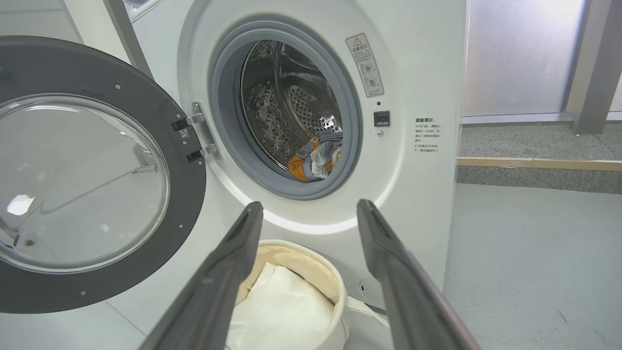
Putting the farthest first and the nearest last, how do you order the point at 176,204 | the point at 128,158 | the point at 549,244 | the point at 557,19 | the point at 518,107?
the point at 518,107
the point at 557,19
the point at 549,244
the point at 176,204
the point at 128,158

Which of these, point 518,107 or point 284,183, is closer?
point 284,183

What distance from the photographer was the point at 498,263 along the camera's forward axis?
642 mm

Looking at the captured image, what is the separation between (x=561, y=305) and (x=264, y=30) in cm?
84.4

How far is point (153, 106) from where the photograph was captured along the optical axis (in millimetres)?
472

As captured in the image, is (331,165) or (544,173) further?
(544,173)

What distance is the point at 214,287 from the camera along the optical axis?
0.226 ft

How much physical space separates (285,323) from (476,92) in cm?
122.1

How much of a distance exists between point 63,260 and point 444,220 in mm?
652

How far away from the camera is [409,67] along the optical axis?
293 mm

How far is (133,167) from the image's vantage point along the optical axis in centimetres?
46.7

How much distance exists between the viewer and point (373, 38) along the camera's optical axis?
304 mm

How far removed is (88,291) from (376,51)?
2.135 ft

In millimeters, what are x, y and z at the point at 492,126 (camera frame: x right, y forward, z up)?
(848, 1079, 220)

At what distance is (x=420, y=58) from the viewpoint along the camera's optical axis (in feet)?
0.928

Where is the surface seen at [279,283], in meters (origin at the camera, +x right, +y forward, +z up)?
(-0.071, 0.585, -0.268)

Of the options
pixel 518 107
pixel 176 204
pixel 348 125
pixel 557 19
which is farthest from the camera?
pixel 518 107

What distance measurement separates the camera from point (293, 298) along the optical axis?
1.812 ft

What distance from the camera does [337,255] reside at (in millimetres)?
534

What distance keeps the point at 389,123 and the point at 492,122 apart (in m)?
1.026

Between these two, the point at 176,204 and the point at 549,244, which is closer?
the point at 176,204

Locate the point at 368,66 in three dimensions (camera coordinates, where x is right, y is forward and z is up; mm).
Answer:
(83, 331, 149)

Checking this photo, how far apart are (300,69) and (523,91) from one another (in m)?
0.996
